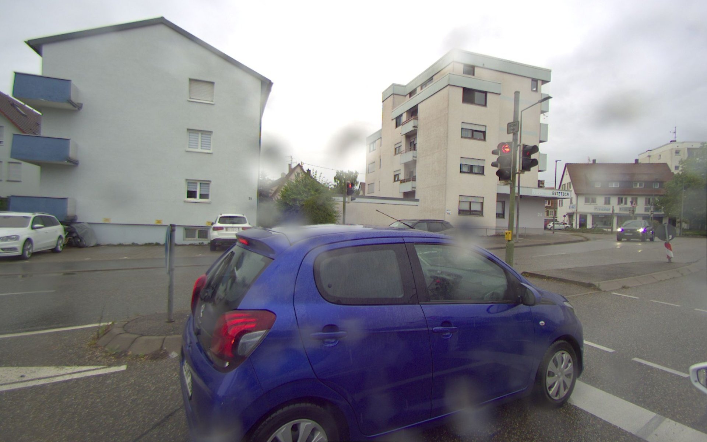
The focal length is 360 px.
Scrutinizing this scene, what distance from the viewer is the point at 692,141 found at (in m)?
66.9

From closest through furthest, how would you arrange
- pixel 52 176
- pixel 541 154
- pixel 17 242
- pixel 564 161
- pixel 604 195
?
1. pixel 17 242
2. pixel 52 176
3. pixel 541 154
4. pixel 604 195
5. pixel 564 161

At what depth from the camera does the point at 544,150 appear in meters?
34.9

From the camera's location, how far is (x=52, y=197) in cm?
1659

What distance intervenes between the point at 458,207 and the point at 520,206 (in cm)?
810

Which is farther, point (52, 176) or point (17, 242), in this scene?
point (52, 176)

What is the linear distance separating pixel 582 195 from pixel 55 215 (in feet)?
250

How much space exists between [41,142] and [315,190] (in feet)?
41.0

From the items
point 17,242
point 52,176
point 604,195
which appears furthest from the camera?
point 604,195

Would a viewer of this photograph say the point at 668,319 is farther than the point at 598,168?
No

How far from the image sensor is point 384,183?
4019 cm

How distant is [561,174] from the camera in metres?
74.3

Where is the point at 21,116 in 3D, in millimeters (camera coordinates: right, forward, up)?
(-30017, 32547, 9267)

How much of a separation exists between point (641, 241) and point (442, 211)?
16566mm

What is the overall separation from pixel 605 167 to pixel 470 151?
5594 centimetres

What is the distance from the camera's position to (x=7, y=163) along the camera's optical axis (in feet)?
97.2

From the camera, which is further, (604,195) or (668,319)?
(604,195)

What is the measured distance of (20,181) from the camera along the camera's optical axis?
97.9ft

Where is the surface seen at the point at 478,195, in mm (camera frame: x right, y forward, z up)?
(10286, 30426, 2305)

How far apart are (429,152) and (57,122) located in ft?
82.0

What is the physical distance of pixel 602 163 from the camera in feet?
233

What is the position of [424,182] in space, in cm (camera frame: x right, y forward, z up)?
(605, 3222, 351)

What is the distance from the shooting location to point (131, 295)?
18634 millimetres
